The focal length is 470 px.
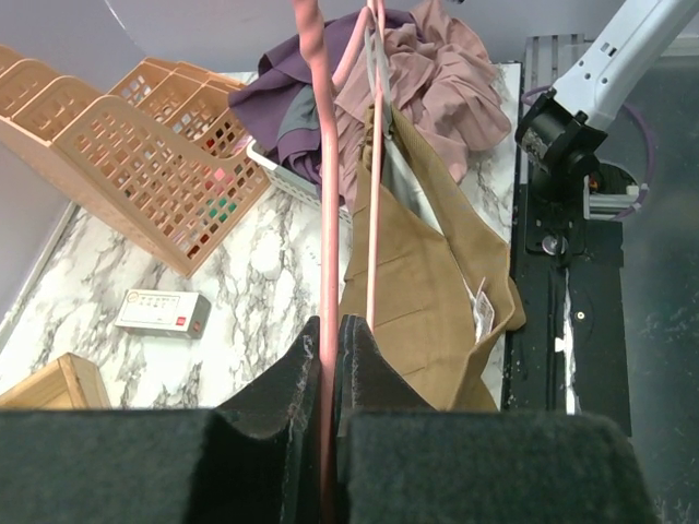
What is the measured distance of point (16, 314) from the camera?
73.2 cm

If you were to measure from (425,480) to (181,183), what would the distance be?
633mm

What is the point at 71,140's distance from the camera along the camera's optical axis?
1.565 ft

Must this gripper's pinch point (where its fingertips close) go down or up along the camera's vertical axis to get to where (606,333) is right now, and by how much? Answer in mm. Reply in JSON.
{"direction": "down", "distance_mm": 60}

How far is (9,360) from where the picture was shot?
2.271ft

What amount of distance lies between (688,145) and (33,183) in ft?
3.204

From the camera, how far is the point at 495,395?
517mm

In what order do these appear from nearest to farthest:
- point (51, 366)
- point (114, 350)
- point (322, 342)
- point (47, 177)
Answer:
point (322, 342)
point (51, 366)
point (114, 350)
point (47, 177)

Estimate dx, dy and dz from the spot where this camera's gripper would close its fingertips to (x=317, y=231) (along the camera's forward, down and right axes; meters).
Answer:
(0.535, -0.064, -0.043)

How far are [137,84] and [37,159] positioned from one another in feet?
1.019

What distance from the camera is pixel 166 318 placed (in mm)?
623

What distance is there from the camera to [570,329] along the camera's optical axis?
0.535 meters

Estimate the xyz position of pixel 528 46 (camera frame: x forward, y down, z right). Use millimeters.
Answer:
(772, -356, 295)

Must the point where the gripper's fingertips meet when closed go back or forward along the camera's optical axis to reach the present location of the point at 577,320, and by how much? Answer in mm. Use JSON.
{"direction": "forward", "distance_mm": 388}

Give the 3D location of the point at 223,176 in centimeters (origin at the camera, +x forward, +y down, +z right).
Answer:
(66.4, -11.9, -17.5)

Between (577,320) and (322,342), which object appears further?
(577,320)

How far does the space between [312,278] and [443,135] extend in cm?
25.3

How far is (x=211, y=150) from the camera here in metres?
0.728

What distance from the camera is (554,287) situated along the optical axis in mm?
566

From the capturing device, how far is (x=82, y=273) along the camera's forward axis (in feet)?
2.438

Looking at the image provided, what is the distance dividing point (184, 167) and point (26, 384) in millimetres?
339

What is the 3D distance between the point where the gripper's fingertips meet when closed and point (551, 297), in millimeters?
480

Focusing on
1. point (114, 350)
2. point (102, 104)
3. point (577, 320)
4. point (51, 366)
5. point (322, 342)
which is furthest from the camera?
point (114, 350)

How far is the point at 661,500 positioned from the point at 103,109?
674mm

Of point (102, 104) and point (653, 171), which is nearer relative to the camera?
point (102, 104)

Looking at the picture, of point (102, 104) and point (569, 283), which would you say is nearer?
point (102, 104)

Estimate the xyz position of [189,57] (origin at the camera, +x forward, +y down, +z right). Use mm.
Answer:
(962, -413, -323)
